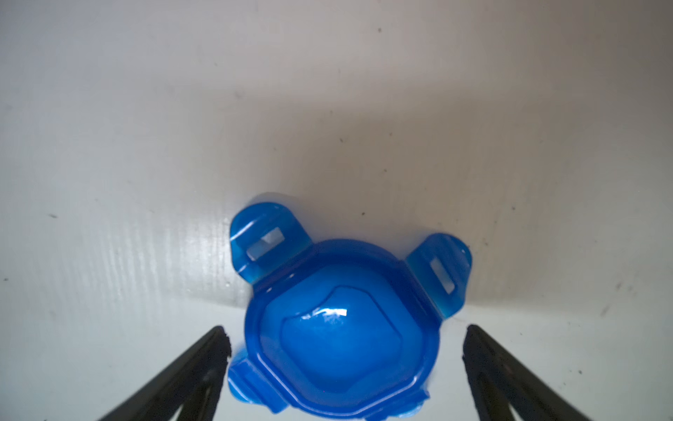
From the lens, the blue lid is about 9 cm away.
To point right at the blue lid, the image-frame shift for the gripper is up.
